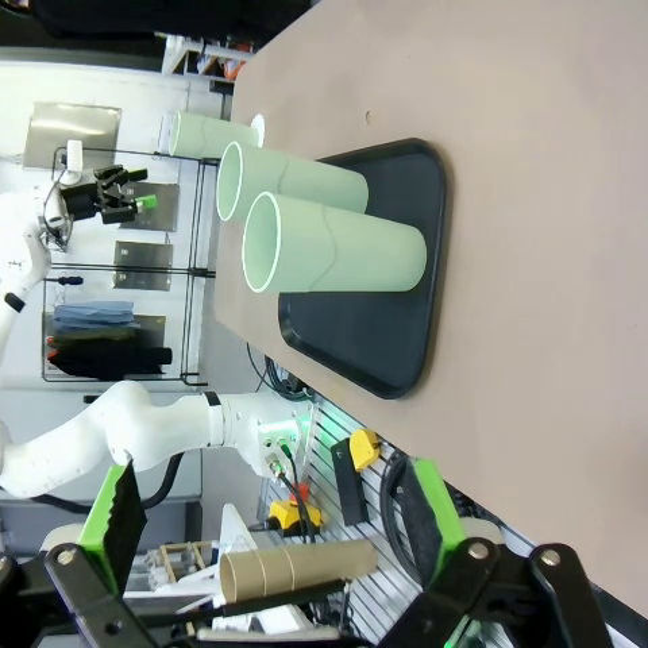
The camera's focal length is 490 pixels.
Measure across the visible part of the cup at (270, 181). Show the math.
Actual size: about 16.8 cm
Opposite edges: (218, 181), (365, 181)
Apparent size = 365 - 218 = 147 px
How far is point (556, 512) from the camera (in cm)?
29.4
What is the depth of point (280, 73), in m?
0.784
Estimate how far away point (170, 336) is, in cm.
438.6
